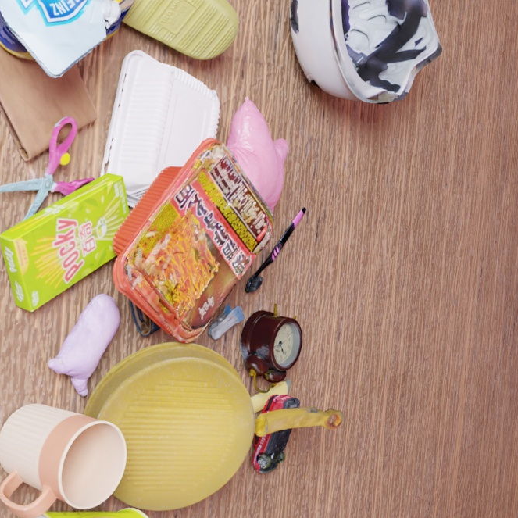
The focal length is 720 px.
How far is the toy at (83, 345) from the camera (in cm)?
77.2
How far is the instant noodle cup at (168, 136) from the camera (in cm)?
82.1
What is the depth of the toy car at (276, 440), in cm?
103.3
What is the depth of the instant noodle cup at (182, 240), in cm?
77.2
